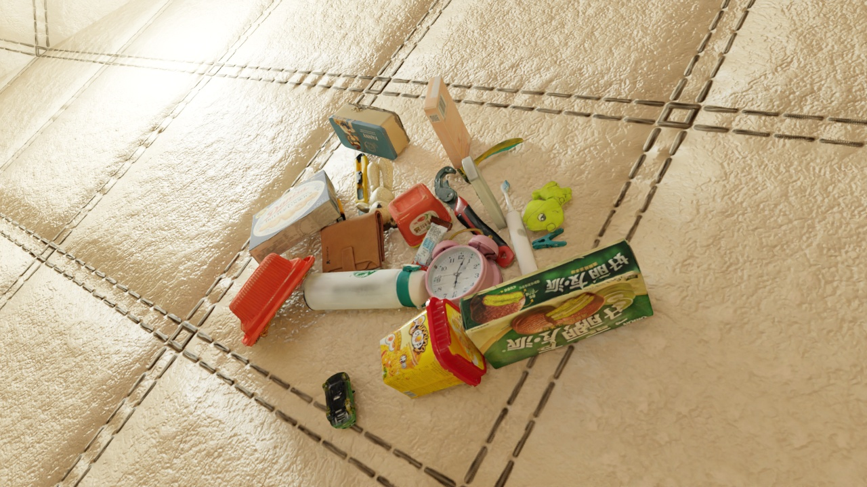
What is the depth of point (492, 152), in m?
1.124
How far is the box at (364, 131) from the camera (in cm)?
128.5
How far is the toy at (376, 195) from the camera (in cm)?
117.1
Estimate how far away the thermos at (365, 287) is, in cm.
104.0
